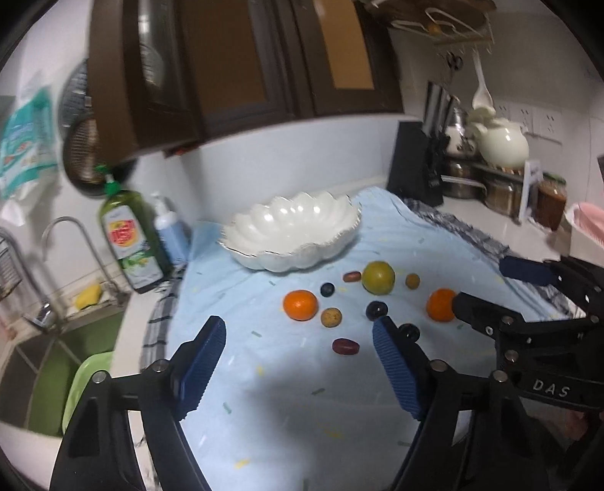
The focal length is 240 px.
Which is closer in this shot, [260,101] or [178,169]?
[178,169]

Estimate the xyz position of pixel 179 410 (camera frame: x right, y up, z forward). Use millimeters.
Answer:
(-40, -54, 55)

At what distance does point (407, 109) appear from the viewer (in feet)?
2.237

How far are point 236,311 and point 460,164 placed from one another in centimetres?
69.4

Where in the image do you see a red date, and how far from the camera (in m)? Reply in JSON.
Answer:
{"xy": [345, 346], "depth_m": 0.249}

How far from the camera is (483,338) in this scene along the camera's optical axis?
0.207m

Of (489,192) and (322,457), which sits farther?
(489,192)

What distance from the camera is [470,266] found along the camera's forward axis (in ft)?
1.078

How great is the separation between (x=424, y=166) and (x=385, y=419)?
1.825 ft

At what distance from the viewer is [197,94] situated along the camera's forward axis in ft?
1.762

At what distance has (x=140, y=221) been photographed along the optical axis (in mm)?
396

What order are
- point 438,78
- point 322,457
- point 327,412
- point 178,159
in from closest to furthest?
point 322,457
point 327,412
point 178,159
point 438,78

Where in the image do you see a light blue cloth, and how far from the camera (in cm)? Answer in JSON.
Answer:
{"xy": [271, 379], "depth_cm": 23.2}

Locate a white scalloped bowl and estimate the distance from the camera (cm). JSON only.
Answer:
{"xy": [292, 234], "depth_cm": 53.6}

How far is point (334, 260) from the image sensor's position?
1.387 feet

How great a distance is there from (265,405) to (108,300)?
513mm

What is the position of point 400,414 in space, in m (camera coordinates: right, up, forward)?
(0.095, -0.159, 0.166)

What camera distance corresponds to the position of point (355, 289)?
1.135 ft

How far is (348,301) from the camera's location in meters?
0.327

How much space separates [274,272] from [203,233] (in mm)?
250
